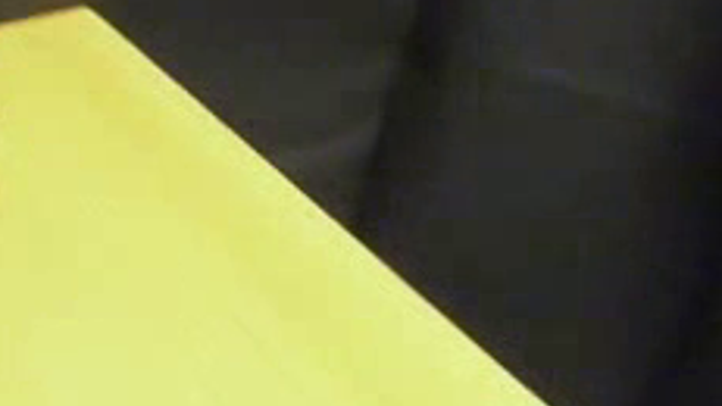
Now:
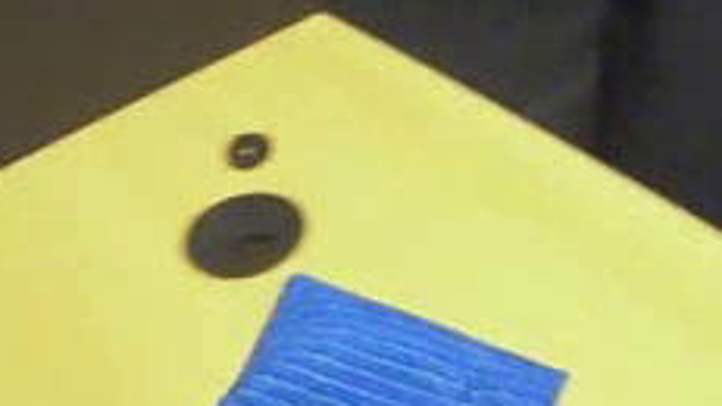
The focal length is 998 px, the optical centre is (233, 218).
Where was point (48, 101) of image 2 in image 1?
out of view
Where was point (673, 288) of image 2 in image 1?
[326, 320]
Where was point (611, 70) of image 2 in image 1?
[388, 132]
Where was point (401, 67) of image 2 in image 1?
[145, 73]
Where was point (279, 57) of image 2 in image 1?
[26, 40]
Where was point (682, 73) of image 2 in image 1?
[459, 147]
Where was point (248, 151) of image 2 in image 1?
out of view
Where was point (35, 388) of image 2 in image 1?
out of view
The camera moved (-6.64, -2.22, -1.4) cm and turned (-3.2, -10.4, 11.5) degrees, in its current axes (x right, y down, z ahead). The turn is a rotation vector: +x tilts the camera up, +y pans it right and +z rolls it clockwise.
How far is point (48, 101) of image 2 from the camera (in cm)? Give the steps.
In image 1: out of view, so can't triangulate
Depth ≈ 50.9 cm
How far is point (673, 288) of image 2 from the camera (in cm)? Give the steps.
In image 1: (326, 320)
Lens distortion: too large to triangulate
Depth ≈ 35.2 cm
